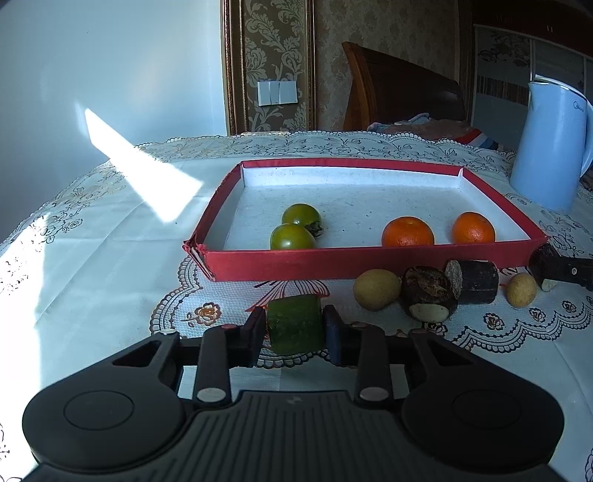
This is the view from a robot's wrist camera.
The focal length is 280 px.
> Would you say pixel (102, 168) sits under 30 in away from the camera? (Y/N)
Y
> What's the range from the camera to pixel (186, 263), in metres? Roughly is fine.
Pixel (186, 263) lies at roughly 0.22 m from the camera.
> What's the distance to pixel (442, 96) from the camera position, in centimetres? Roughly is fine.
Along the camera's viewing axis, pixel (442, 96) is 170 cm out.
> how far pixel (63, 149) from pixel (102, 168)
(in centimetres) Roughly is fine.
The distance of pixel (63, 149) from pixel (102, 168) is about 27 cm.
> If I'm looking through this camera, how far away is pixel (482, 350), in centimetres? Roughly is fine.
The camera is separated from pixel (482, 350) by 14 cm.
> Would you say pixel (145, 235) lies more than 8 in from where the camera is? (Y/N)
Y
